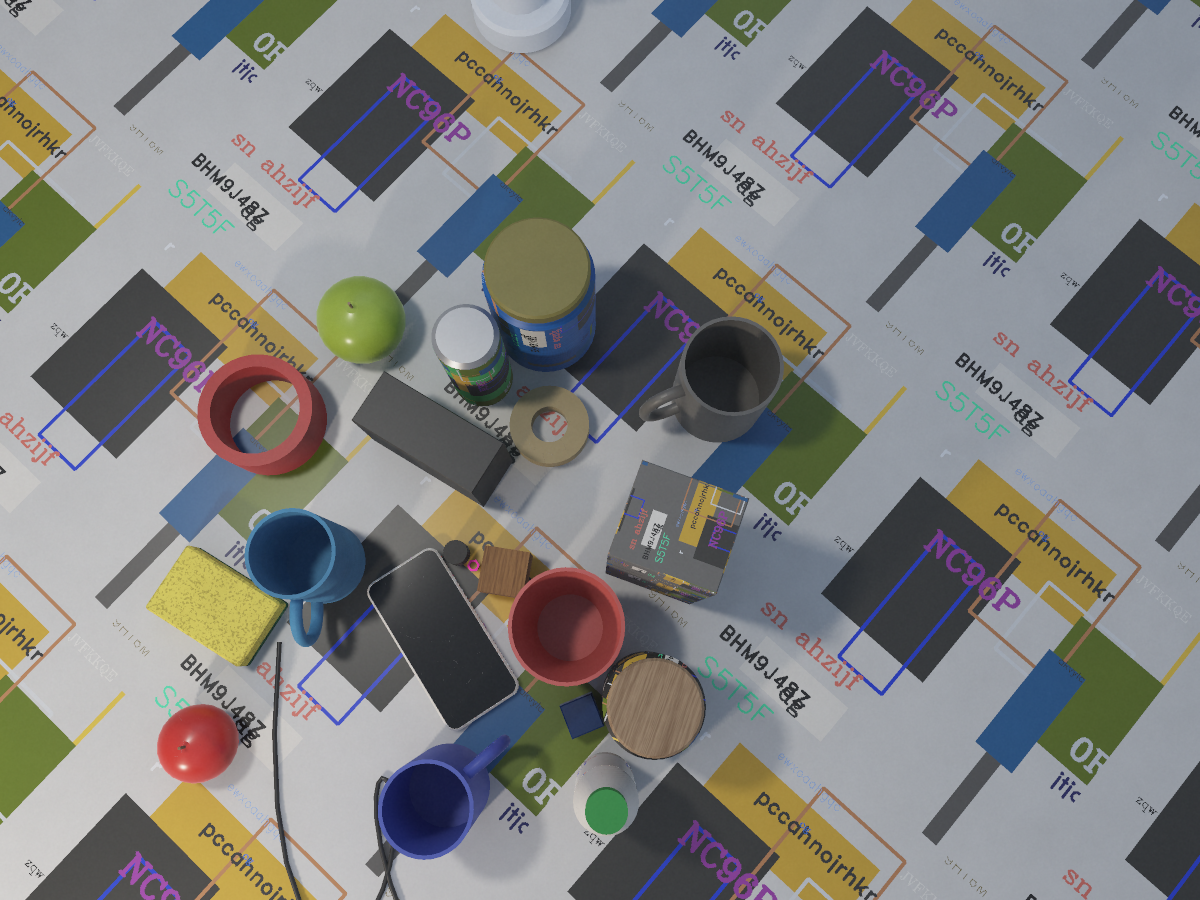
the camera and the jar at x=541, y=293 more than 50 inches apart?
no
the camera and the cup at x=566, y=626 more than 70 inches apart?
no
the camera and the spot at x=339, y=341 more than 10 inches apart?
yes
